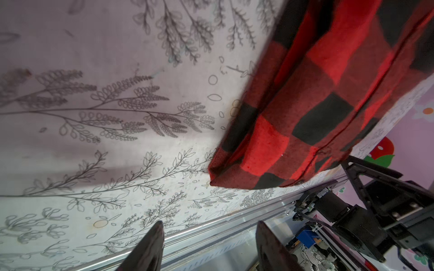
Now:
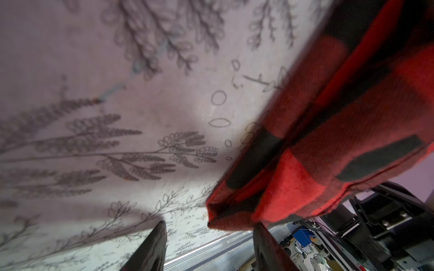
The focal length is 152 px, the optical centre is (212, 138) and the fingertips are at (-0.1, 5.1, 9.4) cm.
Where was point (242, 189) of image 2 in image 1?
[234, 153]
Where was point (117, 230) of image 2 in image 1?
[146, 180]
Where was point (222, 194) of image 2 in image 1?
[220, 157]
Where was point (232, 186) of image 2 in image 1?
[226, 148]
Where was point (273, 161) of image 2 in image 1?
[252, 126]
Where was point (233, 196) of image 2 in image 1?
[228, 159]
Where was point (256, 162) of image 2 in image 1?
[242, 128]
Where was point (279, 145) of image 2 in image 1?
[256, 114]
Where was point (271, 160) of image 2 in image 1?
[252, 125]
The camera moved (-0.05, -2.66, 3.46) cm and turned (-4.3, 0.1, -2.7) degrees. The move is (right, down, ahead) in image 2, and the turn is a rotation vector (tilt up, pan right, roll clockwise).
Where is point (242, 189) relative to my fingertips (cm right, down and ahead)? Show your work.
In image 1: (234, 153)
Lens distortion: small
With the camera's turn undone = (234, 153) rotated by (4.3, -0.1, 2.7) degrees = (233, 143)
Disparity in y = 143 - 189 = -46 px
Pixels from centre = 143 - 138 = 5 px
Depth = (focal length * move down - pixels from centre * move ahead) / disparity = (152 * (-2.66) - 5 * 3.46) / (-46) = (-404.32 - 17.3) / (-46) = -421.62 / (-46) = 9.2 cm
Right of the camera: about 1.8 cm
Down from the camera: about 2.9 cm
Offset = (right, down, depth) - fingertips = (1.8, 2.9, 9.2) - (-0.1, 5.1, 9.4) = (1.9, -2.2, -0.2) cm
Between the fingers? no
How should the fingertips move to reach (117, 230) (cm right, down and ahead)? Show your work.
In image 1: (146, 180)
Lens distortion: small
With the camera's turn undone = (146, 180) rotated by (4.3, -0.1, 2.7) degrees = (145, 165)
Disparity in y = 165 - 230 = -65 px
Pixels from centre = 165 - 138 = 27 px
Depth = (focal length * move down - pixels from centre * move ahead) / disparity = (152 * (-2.66) - 27 * 3.46) / (-65) = (-404.32 - 93.42) / (-65) = -497.74 / (-65) = 7.7 cm
Right of the camera: about -4.8 cm
Down from the camera: about 4.3 cm
Offset = (right, down, depth) - fingertips = (-4.8, 4.3, 7.7) - (-0.1, 5.1, 9.4) = (-4.7, -0.8, -1.7) cm
Between the fingers? maybe
